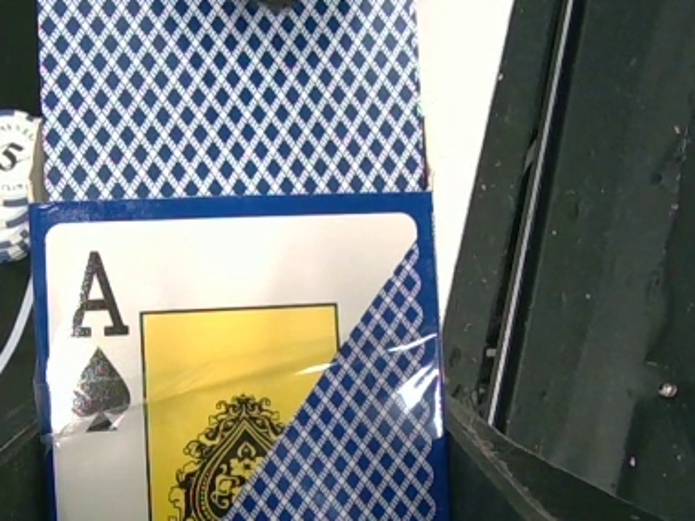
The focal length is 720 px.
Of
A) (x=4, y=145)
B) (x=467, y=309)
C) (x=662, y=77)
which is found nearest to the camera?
(x=4, y=145)

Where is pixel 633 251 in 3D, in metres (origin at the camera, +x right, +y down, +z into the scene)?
(0.138, -0.004, 0.364)

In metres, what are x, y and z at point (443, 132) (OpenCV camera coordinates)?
(0.044, -0.060, 0.350)

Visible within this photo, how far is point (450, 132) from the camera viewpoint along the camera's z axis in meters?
0.35

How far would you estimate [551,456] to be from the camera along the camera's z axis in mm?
349

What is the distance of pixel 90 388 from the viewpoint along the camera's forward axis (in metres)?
0.11

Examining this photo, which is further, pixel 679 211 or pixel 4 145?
pixel 679 211

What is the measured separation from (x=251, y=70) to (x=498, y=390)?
263mm

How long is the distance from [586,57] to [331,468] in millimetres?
308

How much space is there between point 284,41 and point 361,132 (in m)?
0.02

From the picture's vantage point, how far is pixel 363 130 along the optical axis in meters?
0.12

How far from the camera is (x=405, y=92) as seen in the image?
0.409 feet

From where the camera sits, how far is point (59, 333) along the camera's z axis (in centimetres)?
10.7

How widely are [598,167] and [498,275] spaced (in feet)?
0.24

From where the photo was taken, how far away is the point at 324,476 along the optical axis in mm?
112

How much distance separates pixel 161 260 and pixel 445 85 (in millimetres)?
264

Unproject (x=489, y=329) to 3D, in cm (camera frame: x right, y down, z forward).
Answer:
(6.7, 3.4, 35.1)

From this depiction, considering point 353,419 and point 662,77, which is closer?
point 353,419

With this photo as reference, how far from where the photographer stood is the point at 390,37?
0.413 ft

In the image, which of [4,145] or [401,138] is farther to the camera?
[4,145]

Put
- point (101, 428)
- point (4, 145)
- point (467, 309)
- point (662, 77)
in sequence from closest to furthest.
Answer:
point (101, 428)
point (4, 145)
point (467, 309)
point (662, 77)

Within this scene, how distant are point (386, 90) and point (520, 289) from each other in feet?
0.81

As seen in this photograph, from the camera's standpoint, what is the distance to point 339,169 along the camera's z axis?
120mm
